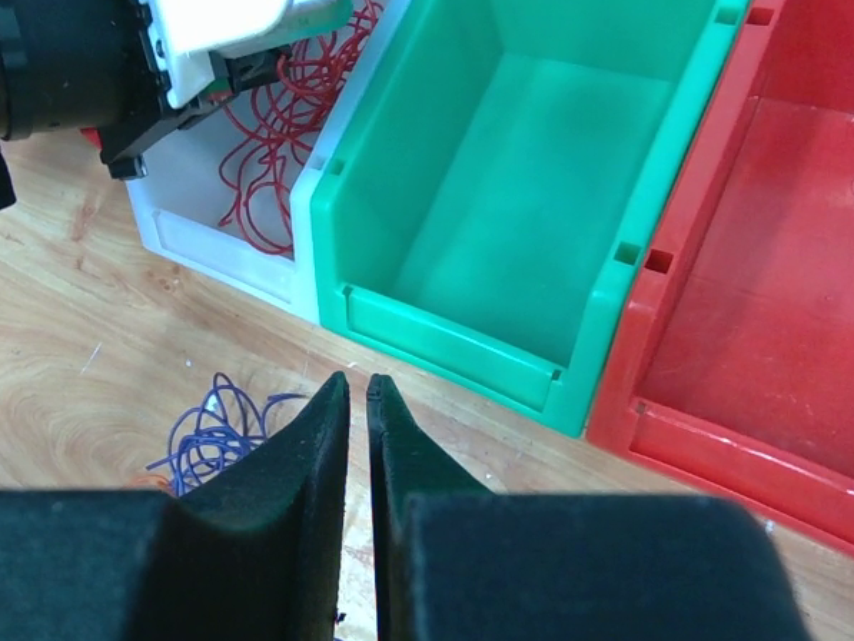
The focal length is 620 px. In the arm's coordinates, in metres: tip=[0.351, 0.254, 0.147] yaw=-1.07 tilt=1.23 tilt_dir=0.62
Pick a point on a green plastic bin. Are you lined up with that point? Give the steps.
Green plastic bin: at (504, 163)
Where the gripper would land if lowered vertically: (477, 452)
Gap right in the picture ≈ 0.022 m
Gap up in the picture ≈ 0.136 m
Picture right, in the arm's axes = (cos(yaw), sin(yaw)) = (cos(-1.07), sin(-1.07)) = (0.480, -0.877)
Picture up, in the arm's axes = (-sin(yaw), cos(yaw)) = (0.877, 0.480)
Move = gap right × picture right + gap up × picture up = 0.022 × (0.480, -0.877) + 0.136 × (0.877, 0.480) = (0.130, 0.046) m
New position = tip + move = (0.351, 0.254) + (0.130, 0.046) = (0.481, 0.300) m
Length of the move = √(0.130² + 0.046²) = 0.138 m
Lined up (within 0.02 m)? 0.138 ≥ 0.02, so no
